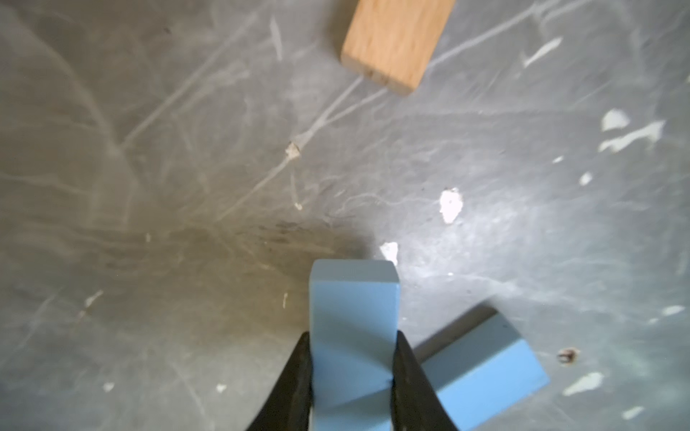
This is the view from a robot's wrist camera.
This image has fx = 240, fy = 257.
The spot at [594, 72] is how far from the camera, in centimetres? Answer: 8.4 cm
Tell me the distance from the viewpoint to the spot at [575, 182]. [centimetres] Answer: 9.4 cm
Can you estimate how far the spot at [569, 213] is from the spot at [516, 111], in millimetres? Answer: 47 mm
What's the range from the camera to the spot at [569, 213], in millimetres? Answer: 98 mm
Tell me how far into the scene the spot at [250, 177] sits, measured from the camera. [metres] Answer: 0.089 m
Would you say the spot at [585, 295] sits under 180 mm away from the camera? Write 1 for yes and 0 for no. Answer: 1
